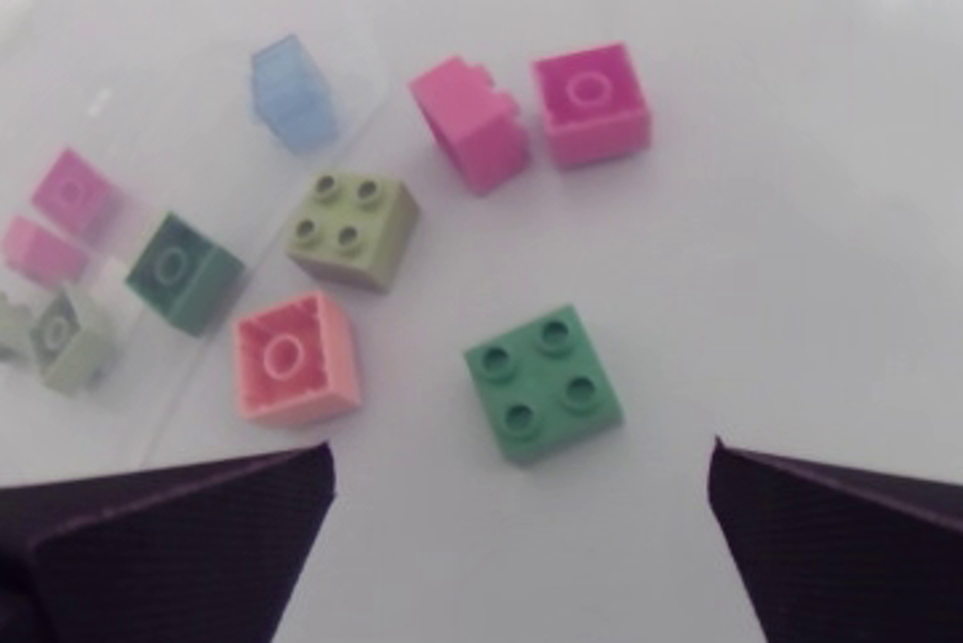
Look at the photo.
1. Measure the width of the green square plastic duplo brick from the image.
3.0 centimetres
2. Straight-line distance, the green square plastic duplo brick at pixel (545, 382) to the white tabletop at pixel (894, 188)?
13.1 centimetres
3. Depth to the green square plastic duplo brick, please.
14.9 centimetres
